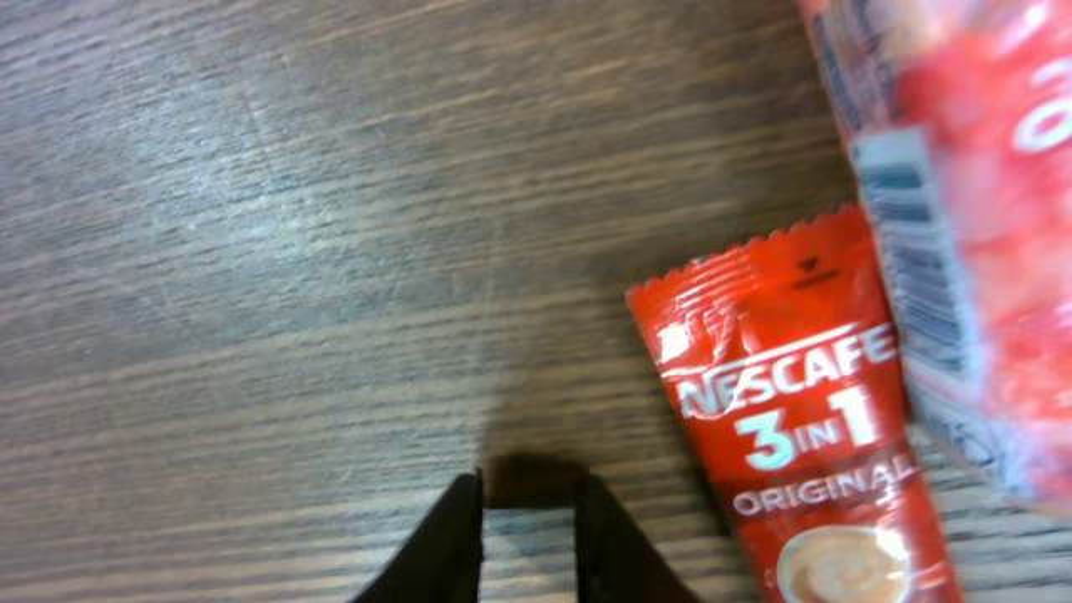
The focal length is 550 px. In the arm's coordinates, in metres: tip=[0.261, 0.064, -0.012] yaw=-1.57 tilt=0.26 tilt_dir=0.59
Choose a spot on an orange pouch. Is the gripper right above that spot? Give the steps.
Orange pouch: at (767, 334)
Going straight down, the gripper lands at: (532, 488)
Gap right in the image ≈ 0.035 m
Gap up in the image ≈ 0.034 m
Image right, in the arm's axes = (cos(yaw), sin(yaw)) = (cos(-1.57), sin(-1.57)) = (0.001, -1.000)
Image up, in the arm's axes = (-sin(yaw), cos(yaw)) = (1.000, 0.001)
Move = gap right × image right + gap up × image up = 0.035 × (0.001, -1.000) + 0.034 × (1.000, 0.001) = (0.034, -0.035) m
Target = tip + move = (0.261, 0.064) + (0.034, -0.035) = (0.295, 0.029) m
Length of the move = √(0.034² + (-0.035)²) = 0.049 m
Lined up (within 0.02 m)? 0.049 ≥ 0.02, so no
